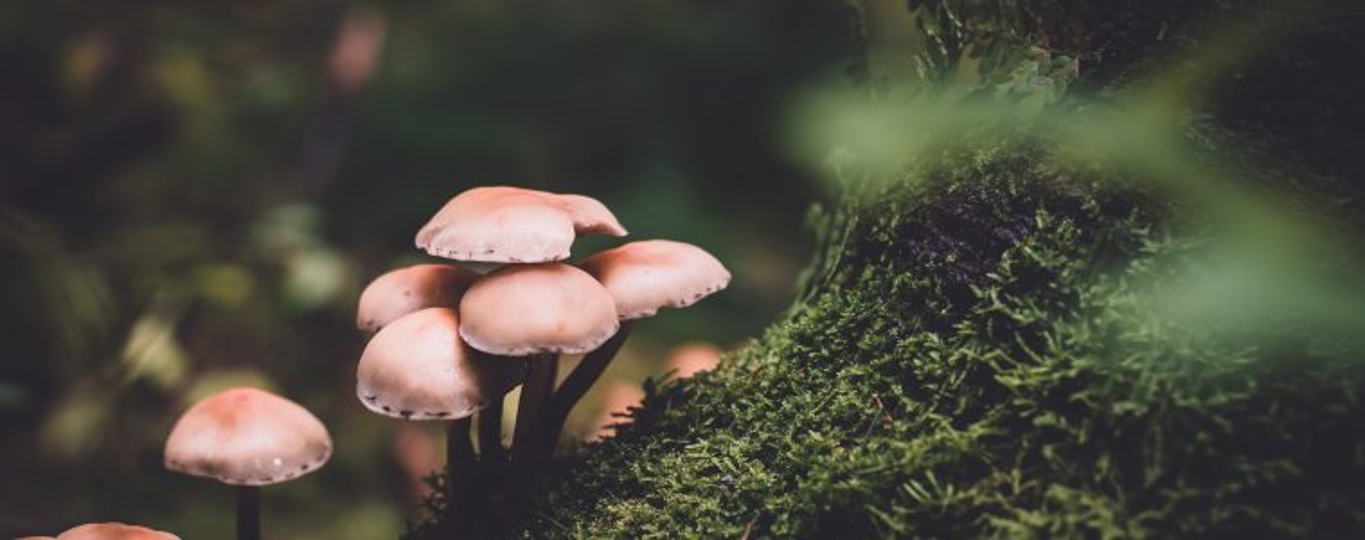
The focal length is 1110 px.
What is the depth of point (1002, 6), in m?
0.252
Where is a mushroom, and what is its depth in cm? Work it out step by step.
Position in the image: (436, 386)
Endpoints: (392, 323), (486, 458)
Apparent span = sqrt((486 - 392)^2 + (458 - 323)^2) = 165 px
Actual span: about 3.6 cm
Depth = focal length * actual span / apparent span = 1110 * 3.6 / 165 = 24.2 cm
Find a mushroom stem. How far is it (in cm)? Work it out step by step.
Position in the image: (579, 386)
Endpoints: (540, 450), (626, 321)
Apparent span = sqrt((626 - 540)^2 + (450 - 321)^2) = 155 px
Actual span: about 4.0 cm
Depth = focal length * actual span / apparent span = 1110 * 4.0 / 155 = 28.6 cm
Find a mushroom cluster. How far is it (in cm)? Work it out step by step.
Position in the image: (511, 328)
Endpoints: (403, 418), (623, 227)
Apparent span = sqrt((623 - 403)^2 + (418 - 227)^2) = 291 px
Actual span: about 6.5 cm
Depth = focal length * actual span / apparent span = 1110 * 6.5 / 291 = 24.8 cm
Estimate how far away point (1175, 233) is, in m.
0.212
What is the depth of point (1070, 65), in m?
0.233
